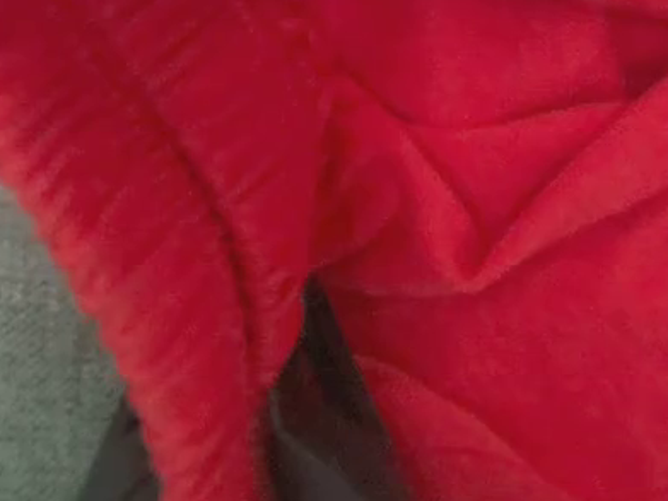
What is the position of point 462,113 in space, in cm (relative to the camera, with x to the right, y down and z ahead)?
(1.4, -1.5, 9.3)

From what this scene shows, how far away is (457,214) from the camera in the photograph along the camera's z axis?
9.0 cm

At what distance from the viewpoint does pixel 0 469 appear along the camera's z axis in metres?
0.087

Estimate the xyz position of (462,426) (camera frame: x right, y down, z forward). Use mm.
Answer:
(14, 19, 93)

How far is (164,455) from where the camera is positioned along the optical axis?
0.231 feet

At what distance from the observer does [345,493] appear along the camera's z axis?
0.242ft

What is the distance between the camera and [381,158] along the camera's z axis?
9.1cm

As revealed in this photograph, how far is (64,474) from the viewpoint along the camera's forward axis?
0.294 ft

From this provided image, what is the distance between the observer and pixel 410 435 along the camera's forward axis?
92 mm

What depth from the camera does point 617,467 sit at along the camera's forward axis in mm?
93

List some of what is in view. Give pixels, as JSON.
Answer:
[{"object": "red shorts", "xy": [639, 264]}]
